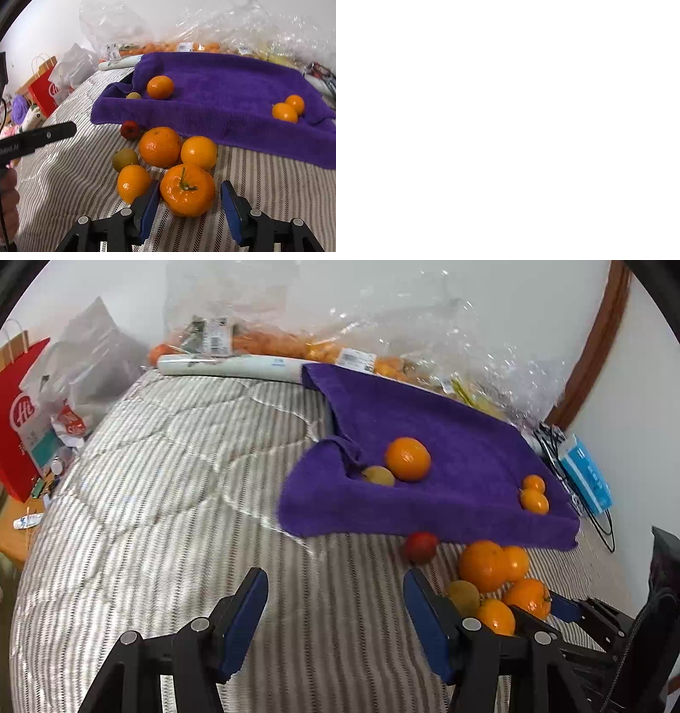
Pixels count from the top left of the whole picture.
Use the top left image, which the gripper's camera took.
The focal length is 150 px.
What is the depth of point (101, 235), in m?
0.061
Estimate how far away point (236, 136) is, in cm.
15.3
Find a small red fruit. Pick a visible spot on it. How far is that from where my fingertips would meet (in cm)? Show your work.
Where the fingertips would meet: at (191, 186), depth ≈ 12.9 cm
Small red fruit: at (129, 129), depth ≈ 16.8 cm
Ahead = object depth − fingertip depth = 16.8 − 12.9 = 3.9 cm
Right of the fingertips ≈ -7.3 cm
Down from the fingertips ≈ -5.6 cm
Total distance = √(ahead² + right² + down²) = √(3.9² + (-7.3)² + (-5.6)²) = 10.0 cm
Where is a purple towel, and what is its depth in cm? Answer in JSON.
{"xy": [224, 94], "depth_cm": 22.1}
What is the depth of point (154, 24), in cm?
34.1
